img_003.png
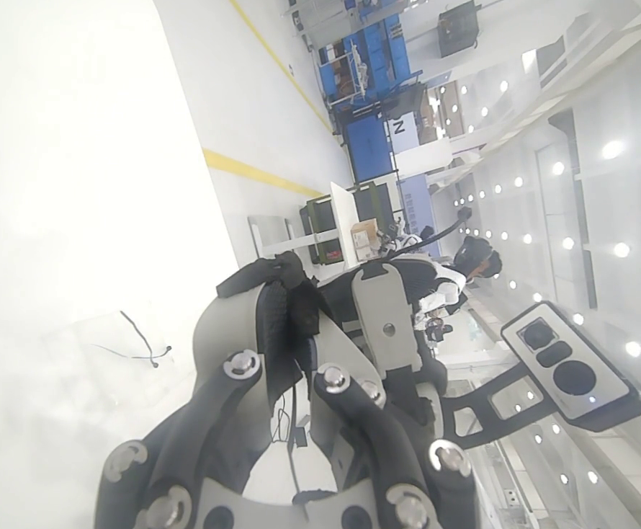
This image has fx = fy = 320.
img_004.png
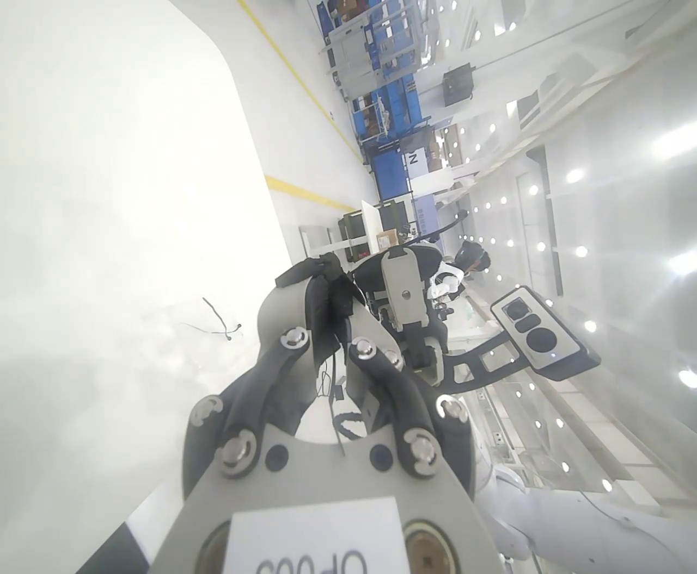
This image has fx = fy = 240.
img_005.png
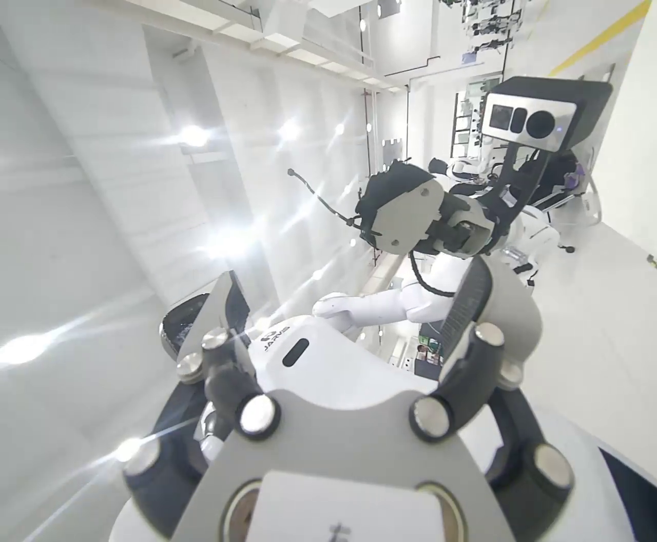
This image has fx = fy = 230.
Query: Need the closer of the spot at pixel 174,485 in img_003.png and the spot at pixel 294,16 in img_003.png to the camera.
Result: the spot at pixel 174,485 in img_003.png
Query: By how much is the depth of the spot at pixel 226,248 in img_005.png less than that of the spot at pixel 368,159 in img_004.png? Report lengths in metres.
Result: 0.963 m
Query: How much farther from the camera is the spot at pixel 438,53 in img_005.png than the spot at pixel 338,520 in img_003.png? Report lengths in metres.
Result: 6.330 m
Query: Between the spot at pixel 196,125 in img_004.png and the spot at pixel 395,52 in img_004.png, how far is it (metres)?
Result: 5.682 m
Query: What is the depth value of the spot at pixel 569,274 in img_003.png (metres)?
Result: 5.744 m
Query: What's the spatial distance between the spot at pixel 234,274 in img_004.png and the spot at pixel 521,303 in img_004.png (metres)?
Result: 0.367 m
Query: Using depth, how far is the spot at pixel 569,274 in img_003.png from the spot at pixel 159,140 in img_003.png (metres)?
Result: 6.869 m
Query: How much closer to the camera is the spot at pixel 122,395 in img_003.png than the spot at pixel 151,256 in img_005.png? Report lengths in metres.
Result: 3.731 m
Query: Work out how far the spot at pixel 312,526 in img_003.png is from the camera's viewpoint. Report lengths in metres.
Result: 0.055 m
